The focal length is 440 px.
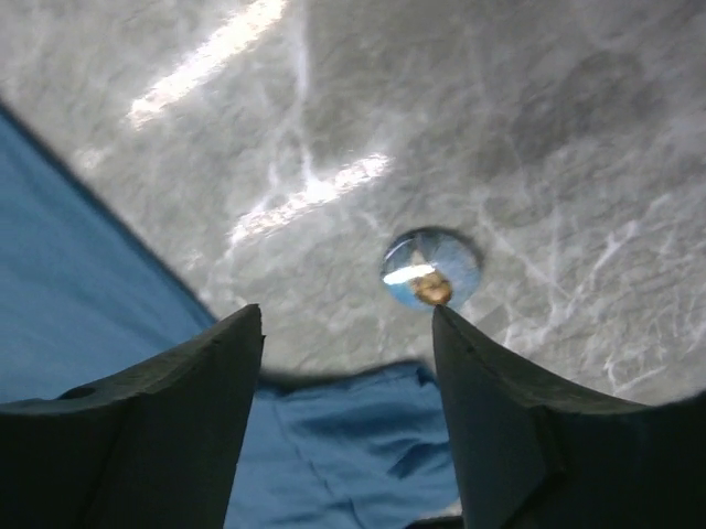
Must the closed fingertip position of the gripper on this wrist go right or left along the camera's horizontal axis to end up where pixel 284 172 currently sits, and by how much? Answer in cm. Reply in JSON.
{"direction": "left", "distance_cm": 2.7}

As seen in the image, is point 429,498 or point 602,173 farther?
point 429,498

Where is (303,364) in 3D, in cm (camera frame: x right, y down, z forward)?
(-3.5, 6.1, 26.1)

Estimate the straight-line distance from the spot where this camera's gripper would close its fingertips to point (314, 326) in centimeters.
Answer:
9.3

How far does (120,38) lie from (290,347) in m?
0.170

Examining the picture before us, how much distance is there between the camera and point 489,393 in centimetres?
8.4

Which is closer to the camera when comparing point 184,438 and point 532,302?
point 184,438

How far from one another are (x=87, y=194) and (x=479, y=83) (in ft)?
0.581

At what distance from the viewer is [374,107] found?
0.158 meters

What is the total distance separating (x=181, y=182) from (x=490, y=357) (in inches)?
6.01

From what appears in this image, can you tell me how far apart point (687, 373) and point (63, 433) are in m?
0.271

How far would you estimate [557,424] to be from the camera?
5.5 centimetres

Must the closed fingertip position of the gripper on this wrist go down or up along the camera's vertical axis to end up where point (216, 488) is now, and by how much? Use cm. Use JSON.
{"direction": "down", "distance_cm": 3.7}

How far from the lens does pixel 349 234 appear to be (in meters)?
0.195

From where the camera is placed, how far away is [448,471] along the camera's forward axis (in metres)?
0.275

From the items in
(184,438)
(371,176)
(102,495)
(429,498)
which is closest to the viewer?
(102,495)

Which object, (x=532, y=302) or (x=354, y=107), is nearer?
(x=354, y=107)

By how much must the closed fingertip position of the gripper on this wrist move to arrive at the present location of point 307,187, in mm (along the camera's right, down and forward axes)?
(-17, -50, 34)

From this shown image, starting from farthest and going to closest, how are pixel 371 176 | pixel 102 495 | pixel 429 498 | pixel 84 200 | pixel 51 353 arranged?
pixel 429 498 > pixel 51 353 > pixel 84 200 > pixel 371 176 > pixel 102 495

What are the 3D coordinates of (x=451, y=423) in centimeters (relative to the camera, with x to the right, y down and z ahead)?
(2.5, 4.5, 12.1)

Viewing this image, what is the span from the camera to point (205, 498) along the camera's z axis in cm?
9.7

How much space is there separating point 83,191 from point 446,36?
0.560 feet

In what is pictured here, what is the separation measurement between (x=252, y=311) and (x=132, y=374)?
5.3 centimetres

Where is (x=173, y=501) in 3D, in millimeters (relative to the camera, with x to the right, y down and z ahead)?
(-36, 46, 83)

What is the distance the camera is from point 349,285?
21.6 cm

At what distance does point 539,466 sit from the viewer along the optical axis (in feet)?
0.198

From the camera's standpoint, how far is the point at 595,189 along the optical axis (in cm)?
16.6
